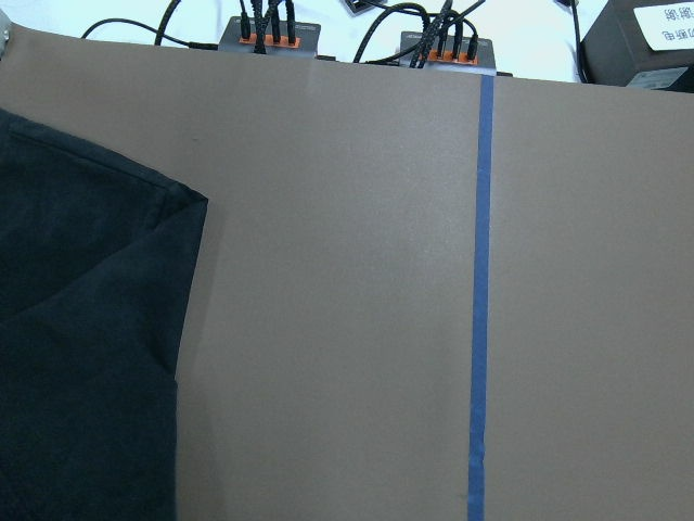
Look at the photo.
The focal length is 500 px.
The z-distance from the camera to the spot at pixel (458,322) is 33.7 centimeters.
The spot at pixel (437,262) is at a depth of 35.0 centimeters.
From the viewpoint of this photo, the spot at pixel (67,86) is 38.2 centimeters away.
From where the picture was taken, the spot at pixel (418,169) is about 37.0 centimeters away.
